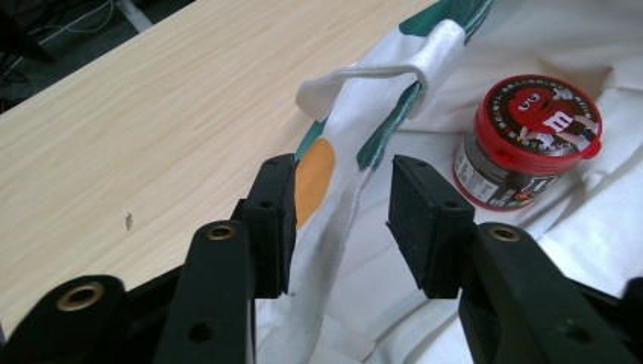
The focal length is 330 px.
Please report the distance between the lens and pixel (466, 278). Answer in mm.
78
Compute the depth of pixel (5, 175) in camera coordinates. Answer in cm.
31.5
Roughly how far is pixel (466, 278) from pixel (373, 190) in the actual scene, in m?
0.185
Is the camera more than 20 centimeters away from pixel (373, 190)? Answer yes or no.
yes
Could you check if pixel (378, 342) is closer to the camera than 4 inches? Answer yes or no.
no
